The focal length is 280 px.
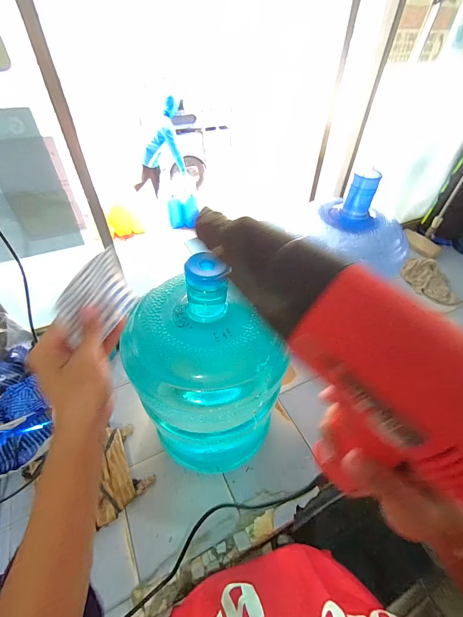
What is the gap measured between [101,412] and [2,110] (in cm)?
58.2

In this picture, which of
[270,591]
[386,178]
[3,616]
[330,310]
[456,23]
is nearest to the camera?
[330,310]

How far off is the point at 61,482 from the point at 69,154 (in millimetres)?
607

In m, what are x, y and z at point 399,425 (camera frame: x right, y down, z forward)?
(0.079, 0.055, 0.132)

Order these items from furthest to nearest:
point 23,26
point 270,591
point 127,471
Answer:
point 127,471 → point 23,26 → point 270,591

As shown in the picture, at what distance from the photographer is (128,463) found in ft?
2.069

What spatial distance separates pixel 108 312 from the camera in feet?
1.066

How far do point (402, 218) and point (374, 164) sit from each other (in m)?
0.305

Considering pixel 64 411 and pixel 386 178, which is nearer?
pixel 64 411

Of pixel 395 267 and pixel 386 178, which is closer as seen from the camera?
pixel 395 267

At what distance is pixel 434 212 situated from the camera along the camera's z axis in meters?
1.345

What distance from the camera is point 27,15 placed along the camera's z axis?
1.452ft

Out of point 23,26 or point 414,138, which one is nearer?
point 23,26

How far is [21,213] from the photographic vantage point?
0.624 meters

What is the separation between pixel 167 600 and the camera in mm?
486

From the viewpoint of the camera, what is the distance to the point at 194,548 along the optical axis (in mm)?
533

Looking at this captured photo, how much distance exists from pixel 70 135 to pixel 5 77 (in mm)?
115

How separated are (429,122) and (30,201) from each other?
142.3 cm

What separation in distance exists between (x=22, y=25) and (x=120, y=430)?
769mm

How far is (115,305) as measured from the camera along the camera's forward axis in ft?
1.097

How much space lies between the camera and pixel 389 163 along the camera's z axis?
1.247 metres

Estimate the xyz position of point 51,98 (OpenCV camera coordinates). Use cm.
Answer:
(-32.9, -38.3, 51.7)

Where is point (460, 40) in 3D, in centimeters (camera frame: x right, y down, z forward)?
(71.1, -83.3, 88.0)
